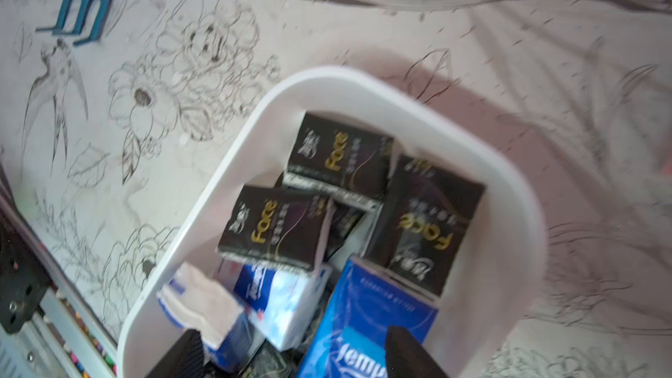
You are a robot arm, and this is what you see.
(1) If a level laser beam moves downward across the image from its top, which of the black Face packet at (426, 214) or the blue packet at (343, 372) does it cross first?
Solution: the black Face packet
(2) Which side of the photo, top or bottom, should a crop start from so that the blue packet at (343, 372) disappears before the black Face packet at (426, 214)?
Solution: bottom
